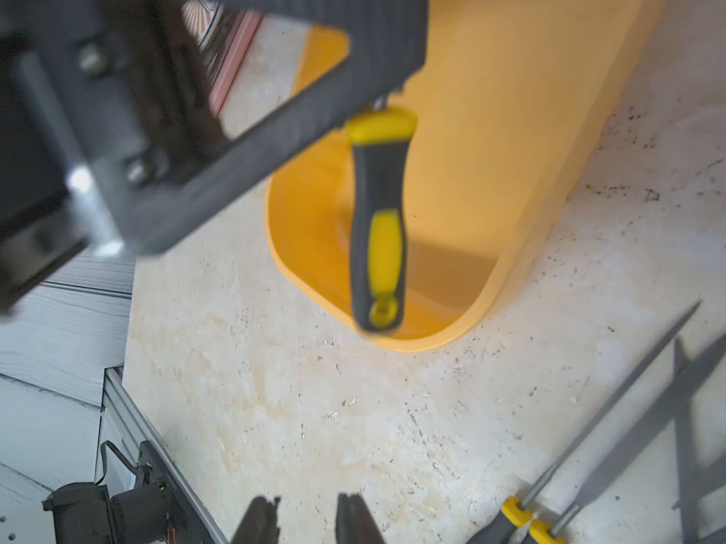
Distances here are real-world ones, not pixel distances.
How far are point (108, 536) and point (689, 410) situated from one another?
496 mm

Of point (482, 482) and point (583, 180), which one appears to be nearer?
point (583, 180)

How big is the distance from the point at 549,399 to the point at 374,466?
12.4 cm

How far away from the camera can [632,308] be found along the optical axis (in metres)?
0.19

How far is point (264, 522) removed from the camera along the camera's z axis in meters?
0.08

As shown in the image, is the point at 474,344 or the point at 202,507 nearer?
the point at 474,344

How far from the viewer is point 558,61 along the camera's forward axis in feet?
0.68

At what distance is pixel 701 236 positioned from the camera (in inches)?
6.87

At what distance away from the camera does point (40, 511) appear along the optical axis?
0.33 meters

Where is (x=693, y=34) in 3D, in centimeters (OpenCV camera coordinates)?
(13.2, -9.0, 17.9)

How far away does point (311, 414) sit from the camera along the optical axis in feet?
1.00

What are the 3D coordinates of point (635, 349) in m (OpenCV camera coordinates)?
(0.117, 0.032, 0.185)

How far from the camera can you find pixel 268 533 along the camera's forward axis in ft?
0.24

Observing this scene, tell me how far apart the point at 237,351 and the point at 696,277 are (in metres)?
0.34

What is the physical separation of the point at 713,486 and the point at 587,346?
0.06 meters

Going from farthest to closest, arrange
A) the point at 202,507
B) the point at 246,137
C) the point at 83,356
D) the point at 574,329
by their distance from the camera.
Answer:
1. the point at 83,356
2. the point at 202,507
3. the point at 574,329
4. the point at 246,137

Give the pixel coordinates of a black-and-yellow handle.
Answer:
(380, 221)

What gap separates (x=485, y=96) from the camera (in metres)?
0.23
